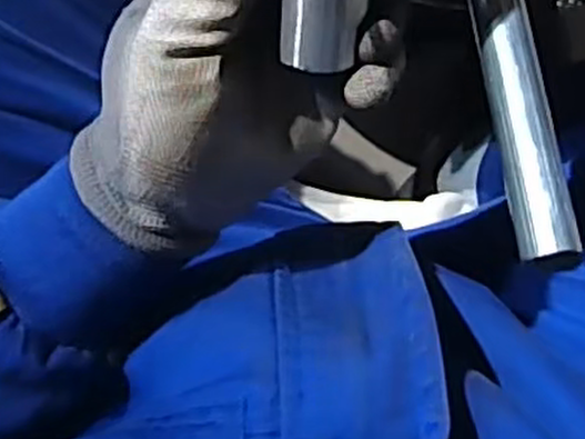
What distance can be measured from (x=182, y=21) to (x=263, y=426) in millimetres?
131

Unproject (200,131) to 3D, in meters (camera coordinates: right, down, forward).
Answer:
(-0.029, -0.028, 0.271)

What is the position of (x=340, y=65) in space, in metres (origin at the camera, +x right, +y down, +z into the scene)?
(0.016, -0.053, 0.285)

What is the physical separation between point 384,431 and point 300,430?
2.8cm

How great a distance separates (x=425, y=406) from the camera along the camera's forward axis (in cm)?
29.0

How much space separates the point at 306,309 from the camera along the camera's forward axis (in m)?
0.312

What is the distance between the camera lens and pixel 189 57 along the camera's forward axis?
0.261m

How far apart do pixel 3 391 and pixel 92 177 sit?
8.1 centimetres

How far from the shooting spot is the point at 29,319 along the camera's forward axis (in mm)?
308

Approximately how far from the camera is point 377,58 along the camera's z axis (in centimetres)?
28.0

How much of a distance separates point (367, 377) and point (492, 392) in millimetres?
64

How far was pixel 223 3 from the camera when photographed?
258mm

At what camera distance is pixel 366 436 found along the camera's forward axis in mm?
283

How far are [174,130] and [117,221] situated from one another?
0.148 feet

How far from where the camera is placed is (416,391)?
29.2 centimetres

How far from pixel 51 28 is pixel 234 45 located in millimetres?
149

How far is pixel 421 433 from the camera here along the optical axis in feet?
0.942

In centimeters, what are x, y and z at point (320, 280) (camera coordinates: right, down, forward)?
(1.1, 2.3, 33.5)
